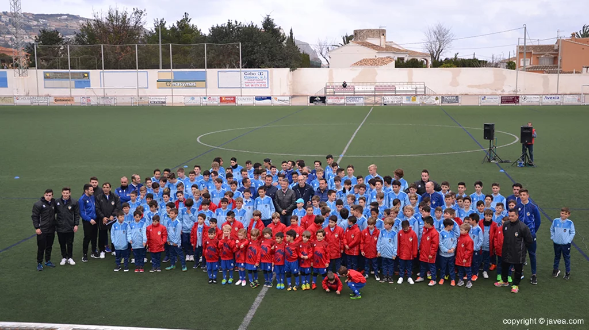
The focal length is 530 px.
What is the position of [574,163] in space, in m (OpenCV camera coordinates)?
(10.78, -0.06, 20.42)

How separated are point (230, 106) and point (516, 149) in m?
33.0

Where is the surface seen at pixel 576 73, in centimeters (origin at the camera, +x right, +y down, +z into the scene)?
(3212, -1040, 6059)

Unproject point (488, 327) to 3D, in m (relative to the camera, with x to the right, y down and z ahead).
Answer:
(2.87, 2.41, 7.89)

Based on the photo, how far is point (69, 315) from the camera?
8391 mm

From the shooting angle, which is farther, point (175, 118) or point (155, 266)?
point (175, 118)

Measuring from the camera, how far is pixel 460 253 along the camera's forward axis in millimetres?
9391

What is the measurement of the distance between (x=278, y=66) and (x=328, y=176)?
5174 centimetres

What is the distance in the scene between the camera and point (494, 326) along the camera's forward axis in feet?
26.0

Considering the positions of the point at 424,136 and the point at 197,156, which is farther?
the point at 424,136

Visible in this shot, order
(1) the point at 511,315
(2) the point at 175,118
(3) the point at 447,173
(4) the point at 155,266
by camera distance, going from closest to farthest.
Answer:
(1) the point at 511,315 → (4) the point at 155,266 → (3) the point at 447,173 → (2) the point at 175,118

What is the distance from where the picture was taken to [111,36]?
77.6 metres

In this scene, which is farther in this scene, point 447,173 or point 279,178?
point 447,173

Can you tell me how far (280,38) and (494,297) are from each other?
218 ft

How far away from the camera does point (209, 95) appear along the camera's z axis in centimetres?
5509

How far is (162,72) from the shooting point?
5797cm

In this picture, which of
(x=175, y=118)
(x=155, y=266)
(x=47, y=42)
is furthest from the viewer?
(x=47, y=42)

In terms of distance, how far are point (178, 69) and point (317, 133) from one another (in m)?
32.8

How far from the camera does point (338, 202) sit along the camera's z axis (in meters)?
10.8

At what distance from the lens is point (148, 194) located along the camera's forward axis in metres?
11.5

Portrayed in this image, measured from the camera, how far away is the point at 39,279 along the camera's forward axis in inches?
392

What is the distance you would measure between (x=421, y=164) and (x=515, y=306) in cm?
1240

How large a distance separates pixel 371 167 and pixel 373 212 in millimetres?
3490
